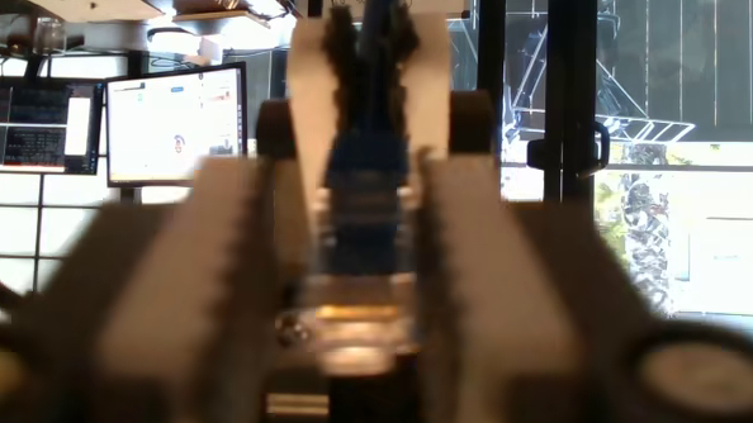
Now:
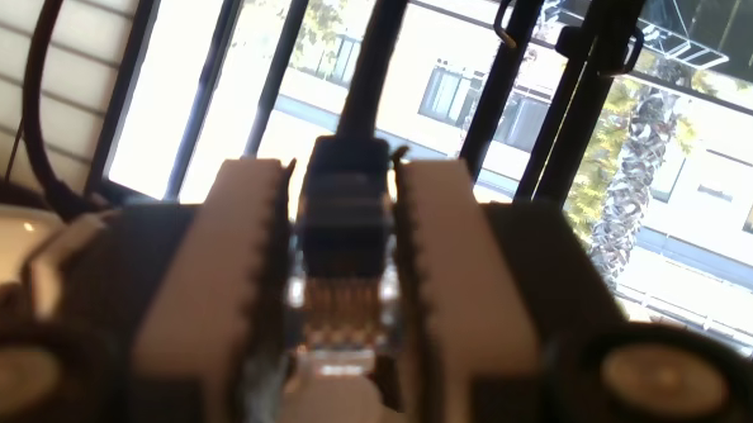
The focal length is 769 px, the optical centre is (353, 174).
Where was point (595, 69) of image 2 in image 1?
[572, 172]
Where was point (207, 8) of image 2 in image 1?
hidden
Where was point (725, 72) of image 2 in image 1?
[695, 139]
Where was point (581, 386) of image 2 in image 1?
on the gripper
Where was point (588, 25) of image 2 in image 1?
[551, 135]
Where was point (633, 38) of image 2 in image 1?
[597, 134]
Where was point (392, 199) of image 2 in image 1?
moved
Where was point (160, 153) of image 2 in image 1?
hidden
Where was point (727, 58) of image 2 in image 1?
[692, 126]
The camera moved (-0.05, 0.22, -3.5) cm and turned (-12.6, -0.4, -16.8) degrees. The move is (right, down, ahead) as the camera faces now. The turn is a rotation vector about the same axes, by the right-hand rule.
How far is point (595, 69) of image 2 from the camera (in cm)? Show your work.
Match in image 1: (572, 172)
Lens distortion: small
With the camera's turn undone = (572, 172) rotated by (12.6, 0.4, 16.8) degrees = (597, 69)
Shift in x = 597 - 595 = 2 px, too small to triangulate
Depth ~ 243.9 cm
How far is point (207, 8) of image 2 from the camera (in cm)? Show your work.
Match in image 1: hidden, so can't triangulate
Depth ~ 264.6 cm
